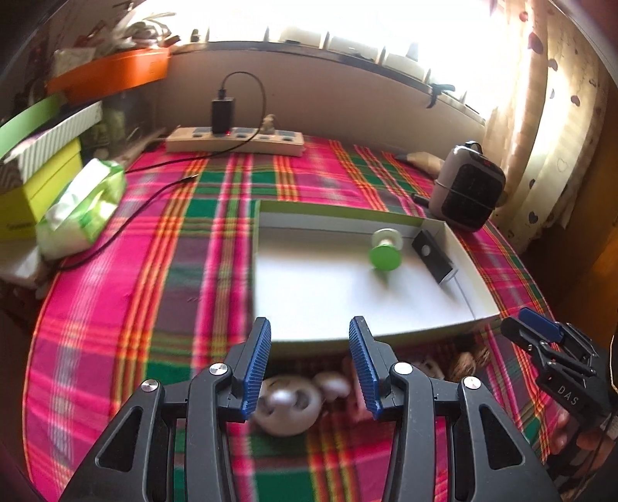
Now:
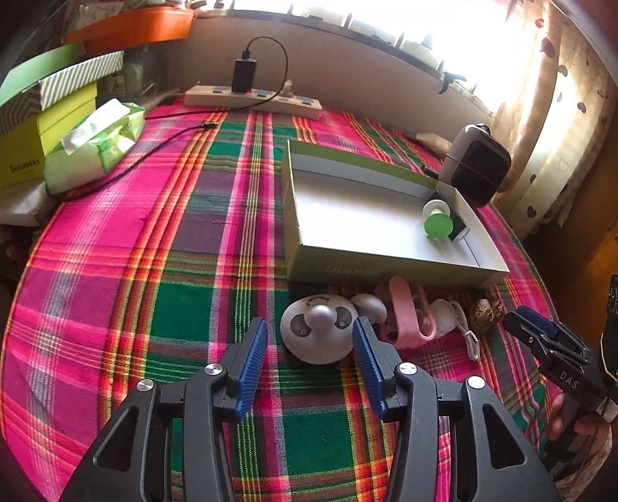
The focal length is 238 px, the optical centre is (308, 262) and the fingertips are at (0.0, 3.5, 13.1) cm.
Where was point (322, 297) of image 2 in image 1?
[283, 379]
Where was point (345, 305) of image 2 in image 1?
[305, 386]
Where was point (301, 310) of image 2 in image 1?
[265, 391]
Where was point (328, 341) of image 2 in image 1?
[290, 420]
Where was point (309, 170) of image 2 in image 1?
[283, 227]
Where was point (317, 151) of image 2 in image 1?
[289, 209]
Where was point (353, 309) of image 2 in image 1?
[314, 389]
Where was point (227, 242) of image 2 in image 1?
[202, 320]
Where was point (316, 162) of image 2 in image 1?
[290, 218]
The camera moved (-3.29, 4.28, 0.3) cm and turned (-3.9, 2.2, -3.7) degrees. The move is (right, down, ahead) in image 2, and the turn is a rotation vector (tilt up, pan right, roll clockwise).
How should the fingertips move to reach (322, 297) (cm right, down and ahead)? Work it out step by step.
In image 1: (283, 379)
Lens distortion: too large to triangulate
Depth by eye ≈ 13.6 cm
Right of the camera = (x - centre x) × depth / focal length = (322 - 308) × 13.6 / 238 = 0.8 cm
Down from the camera = (y - centre y) × depth / focal length = (297 - 262) × 13.6 / 238 = 2.0 cm
From the fingertips = (right, down, depth) - fingertips = (0.8, 2.0, 13.6) - (0.0, 3.5, 13.1) = (0.8, -1.5, 0.5) cm
Would the fingertips close on that exact spot? maybe
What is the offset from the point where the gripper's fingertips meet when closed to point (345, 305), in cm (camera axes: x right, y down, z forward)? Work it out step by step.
In image 1: (305, 386)
Lens distortion: too large to triangulate
Depth by eye ≈ 13.4 cm
Right of the camera = (x - centre x) × depth / focal length = (345 - 308) × 13.4 / 238 = 2.1 cm
Down from the camera = (y - centre y) × depth / focal length = (305 - 262) × 13.4 / 238 = 2.4 cm
From the fingertips = (right, down, depth) - fingertips = (2.1, 2.4, 13.4) - (0.0, 3.5, 13.1) = (2.1, -1.1, 0.3) cm
Would the fingertips close on that exact spot? maybe
